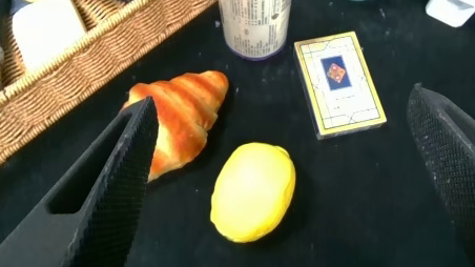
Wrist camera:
In the real world, how wide is the lemon (inches)? A rough figure will do. Say it as you would aloud. two inches
As seen in the photo, which lies farther from the camera: the lemon or the croissant? the croissant
